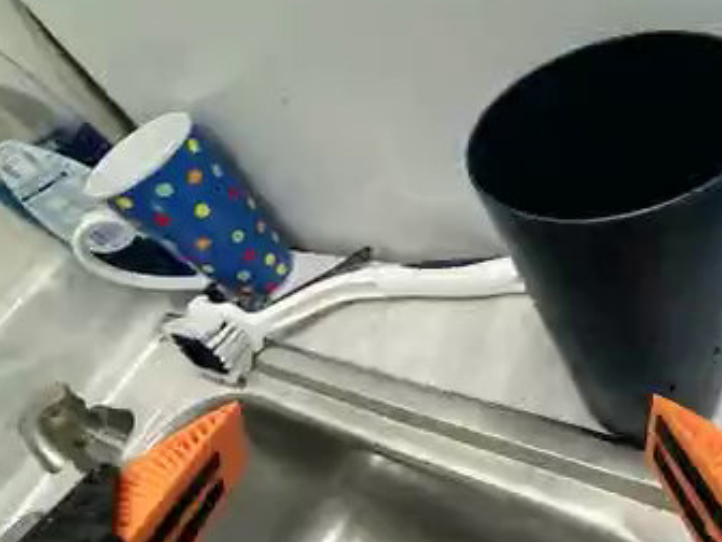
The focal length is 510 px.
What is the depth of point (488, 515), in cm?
28.2
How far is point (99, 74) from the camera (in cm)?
40.3
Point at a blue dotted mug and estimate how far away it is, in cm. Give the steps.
Location: (203, 211)
Edge pixels: (170, 253), (235, 164)
Size in pixels = √((235 - 170)² + (253 - 164)²) = 110 px
Actual size ≈ 8.3 cm
Depth = focal length · actual size / size in pixels = 510 · 8.3 / 110 = 38.5 cm
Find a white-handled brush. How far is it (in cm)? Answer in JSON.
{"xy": [379, 287], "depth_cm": 37.3}
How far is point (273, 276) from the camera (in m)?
0.44
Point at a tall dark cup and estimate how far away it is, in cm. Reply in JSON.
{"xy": [647, 257], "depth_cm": 14.5}
